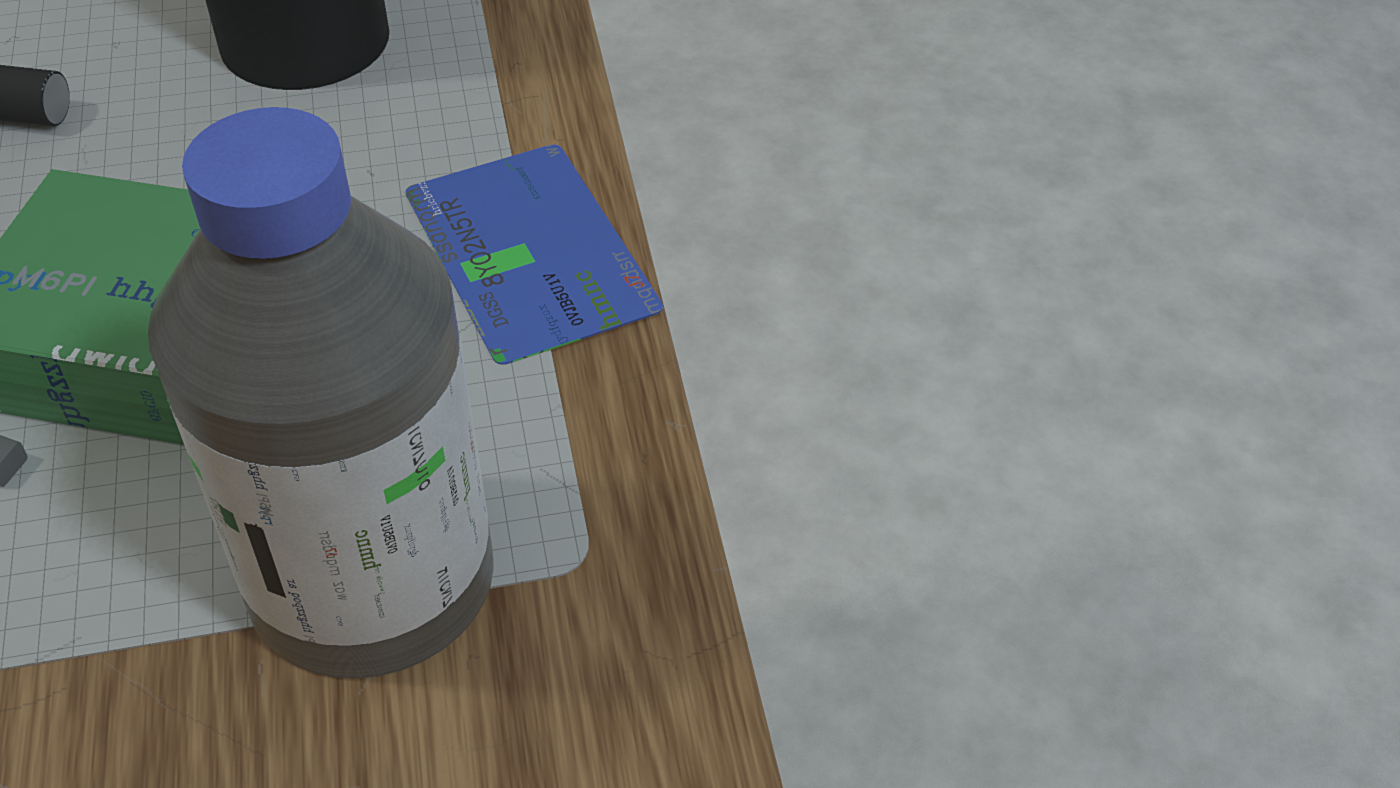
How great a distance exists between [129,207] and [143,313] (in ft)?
0.148

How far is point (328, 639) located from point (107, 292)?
0.422 feet

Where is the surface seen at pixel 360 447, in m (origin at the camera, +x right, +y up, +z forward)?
(-0.070, -0.011, 0.324)

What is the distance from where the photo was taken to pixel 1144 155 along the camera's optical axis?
160.9 cm

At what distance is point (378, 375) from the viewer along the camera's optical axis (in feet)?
1.039

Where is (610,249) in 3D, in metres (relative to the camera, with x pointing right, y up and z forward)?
(-0.028, 0.045, 0.486)

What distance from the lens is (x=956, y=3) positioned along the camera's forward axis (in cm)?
178.4

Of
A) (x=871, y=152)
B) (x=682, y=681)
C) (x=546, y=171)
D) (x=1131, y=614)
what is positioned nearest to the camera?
(x=682, y=681)

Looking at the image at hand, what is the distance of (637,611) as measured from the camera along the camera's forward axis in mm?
399

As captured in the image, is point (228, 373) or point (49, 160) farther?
point (49, 160)

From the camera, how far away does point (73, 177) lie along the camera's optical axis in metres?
0.463

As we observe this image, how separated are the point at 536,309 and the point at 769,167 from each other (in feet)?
3.767

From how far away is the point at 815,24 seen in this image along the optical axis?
1755 mm

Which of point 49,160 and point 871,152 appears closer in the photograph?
point 49,160

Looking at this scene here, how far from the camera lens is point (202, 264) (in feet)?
1.021

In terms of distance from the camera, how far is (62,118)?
20.69 inches

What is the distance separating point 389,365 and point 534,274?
0.537 feet
